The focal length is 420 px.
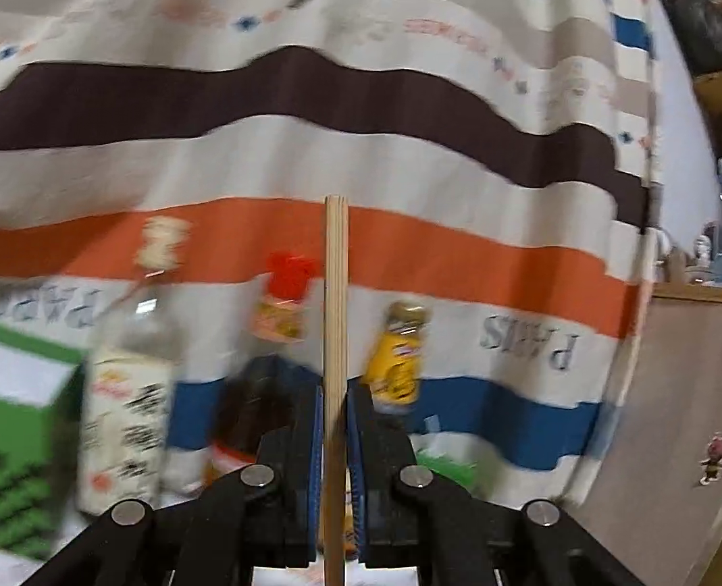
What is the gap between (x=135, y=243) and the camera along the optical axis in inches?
12.49

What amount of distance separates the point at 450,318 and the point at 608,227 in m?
0.184

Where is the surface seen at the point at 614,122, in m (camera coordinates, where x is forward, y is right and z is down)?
(0.358, 0.276, -0.179)

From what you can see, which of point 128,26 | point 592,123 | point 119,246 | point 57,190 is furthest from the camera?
point 592,123

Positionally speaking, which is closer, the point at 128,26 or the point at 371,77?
the point at 128,26

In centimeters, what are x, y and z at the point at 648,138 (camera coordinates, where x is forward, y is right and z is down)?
(40.9, 37.1, -19.2)

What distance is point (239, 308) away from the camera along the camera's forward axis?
11.98 inches

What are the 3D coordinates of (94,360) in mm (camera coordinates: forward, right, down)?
(238, -180, 47)

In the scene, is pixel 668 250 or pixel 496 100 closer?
pixel 496 100

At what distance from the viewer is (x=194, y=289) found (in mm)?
293

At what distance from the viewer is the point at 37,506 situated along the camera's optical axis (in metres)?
0.176

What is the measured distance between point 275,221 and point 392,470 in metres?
0.265

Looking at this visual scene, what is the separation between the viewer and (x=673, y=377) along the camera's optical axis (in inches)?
13.68

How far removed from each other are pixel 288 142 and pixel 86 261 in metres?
0.202

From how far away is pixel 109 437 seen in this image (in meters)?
0.243

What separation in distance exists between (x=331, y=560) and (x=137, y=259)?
0.298 m

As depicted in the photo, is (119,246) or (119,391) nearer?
(119,391)

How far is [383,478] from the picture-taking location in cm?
7.6

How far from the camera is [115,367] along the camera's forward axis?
0.794 feet

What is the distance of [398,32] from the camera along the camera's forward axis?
32.5 centimetres

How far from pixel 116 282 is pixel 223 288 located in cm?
11.0

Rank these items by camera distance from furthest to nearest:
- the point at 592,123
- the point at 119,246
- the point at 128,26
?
1. the point at 592,123
2. the point at 119,246
3. the point at 128,26

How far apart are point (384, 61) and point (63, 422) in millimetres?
388
